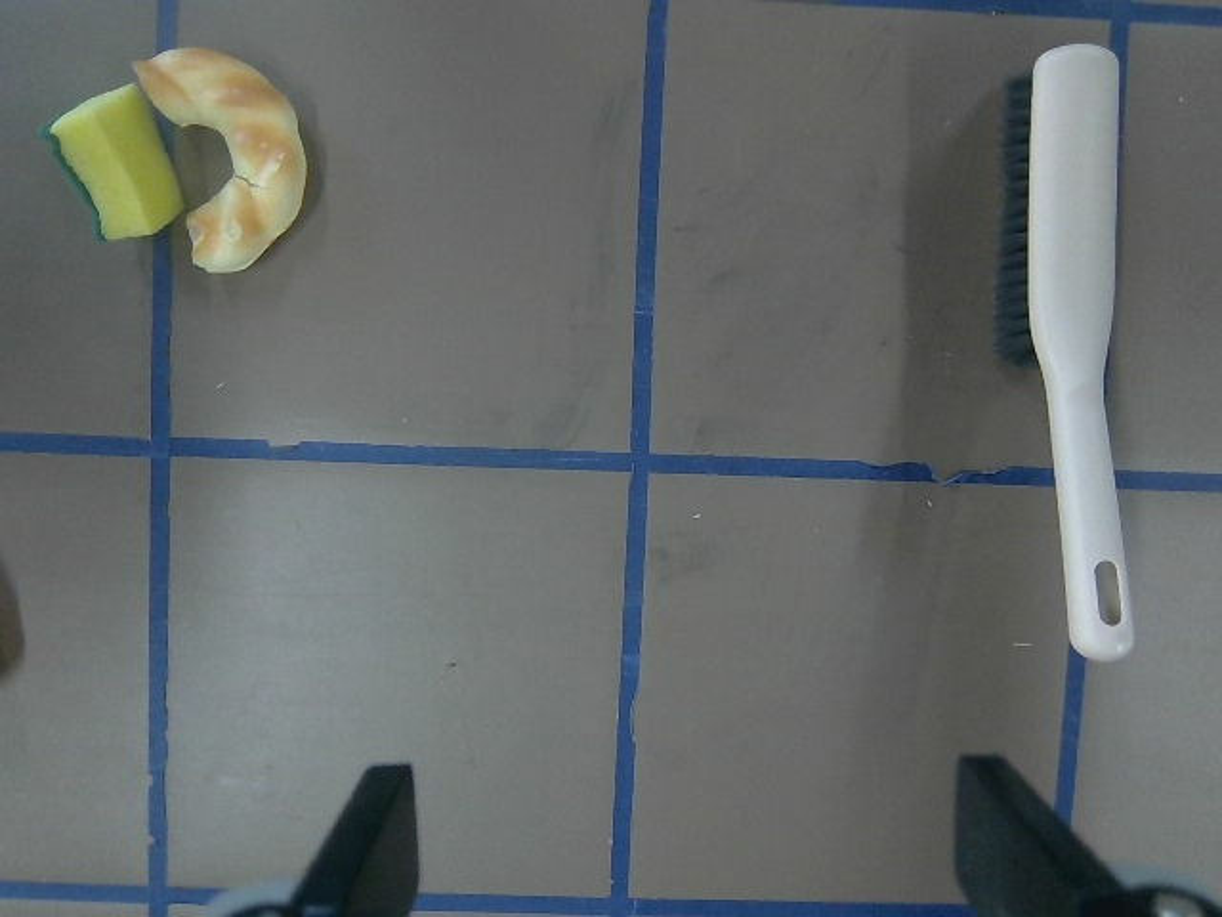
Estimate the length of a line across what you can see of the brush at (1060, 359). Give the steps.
True span ≈ 24.7 cm
Edges: (1053, 51), (1066, 601)
Apparent span = √((1066 - 1053)² + (601 - 51)²) = 550 px
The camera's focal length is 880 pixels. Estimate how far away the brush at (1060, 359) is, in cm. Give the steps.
Distance = focal length · true span / apparent span = 880 · 24.7 / 550 = 39.5 cm
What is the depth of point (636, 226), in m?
0.449
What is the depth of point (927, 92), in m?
0.447
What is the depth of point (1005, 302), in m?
0.456
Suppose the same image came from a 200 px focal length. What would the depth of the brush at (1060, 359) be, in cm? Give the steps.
Distance = focal length · true span / apparent span = 200 · 24.7 / 550 = 9.0 cm
